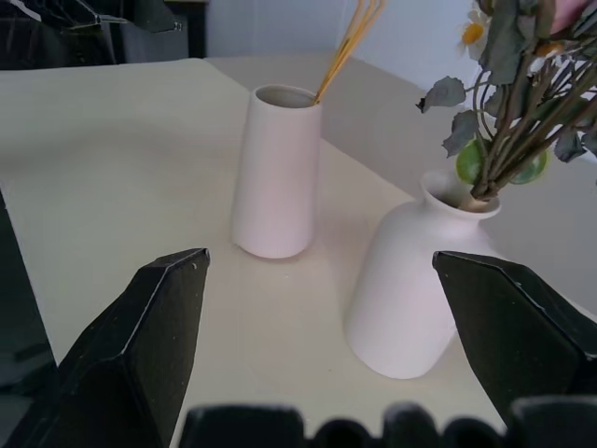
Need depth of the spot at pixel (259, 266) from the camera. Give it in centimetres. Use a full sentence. The camera sees the spot at pixel (259, 266) at a depth of 34.7 centimetres.
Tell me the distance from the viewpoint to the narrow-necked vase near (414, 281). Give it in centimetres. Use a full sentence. In this image, the depth of the narrow-necked vase near (414, 281) is roughly 22.0 centimetres.
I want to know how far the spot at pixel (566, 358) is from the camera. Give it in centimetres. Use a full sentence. Along the camera's viewing axis, the spot at pixel (566, 358) is 6.0 centimetres out.
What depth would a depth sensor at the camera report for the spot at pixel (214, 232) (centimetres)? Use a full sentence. The range from the camera to the spot at pixel (214, 232) is 37.4 centimetres.
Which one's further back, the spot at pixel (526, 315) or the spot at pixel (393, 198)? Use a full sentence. Between the spot at pixel (526, 315) and the spot at pixel (393, 198), the object deeper in the scene is the spot at pixel (393, 198).
